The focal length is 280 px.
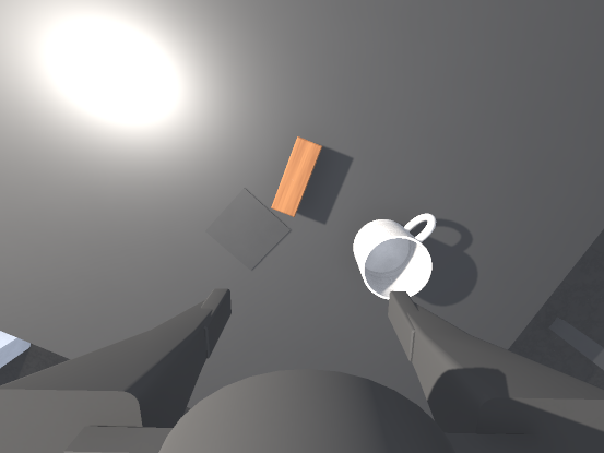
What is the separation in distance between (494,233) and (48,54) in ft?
2.192

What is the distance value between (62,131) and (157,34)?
194 mm

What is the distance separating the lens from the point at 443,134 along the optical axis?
0.380m

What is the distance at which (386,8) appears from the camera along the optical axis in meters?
0.343

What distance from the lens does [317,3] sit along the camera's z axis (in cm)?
34.6

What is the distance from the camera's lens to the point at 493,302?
444 mm

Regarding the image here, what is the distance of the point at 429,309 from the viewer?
0.452 m

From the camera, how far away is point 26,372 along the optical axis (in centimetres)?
149.0

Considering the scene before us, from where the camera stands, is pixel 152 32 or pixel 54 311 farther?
pixel 54 311

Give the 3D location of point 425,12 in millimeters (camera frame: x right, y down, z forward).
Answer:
(156, -268, 342)

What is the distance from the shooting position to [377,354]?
0.479 meters

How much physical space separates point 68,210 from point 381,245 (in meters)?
0.476

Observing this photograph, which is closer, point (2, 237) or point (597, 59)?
point (597, 59)

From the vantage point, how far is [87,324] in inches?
19.31

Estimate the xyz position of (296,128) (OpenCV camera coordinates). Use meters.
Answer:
(-0.005, -0.136, 0.387)

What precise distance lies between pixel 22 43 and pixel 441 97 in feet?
1.839

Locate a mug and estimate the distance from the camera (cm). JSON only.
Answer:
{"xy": [393, 255], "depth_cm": 42.7}

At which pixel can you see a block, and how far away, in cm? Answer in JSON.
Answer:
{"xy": [296, 176], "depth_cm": 36.1}
